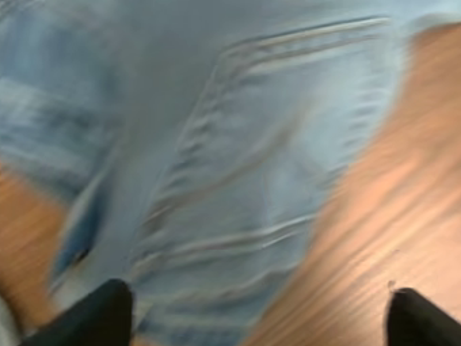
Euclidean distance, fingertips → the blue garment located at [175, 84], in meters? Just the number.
0.214

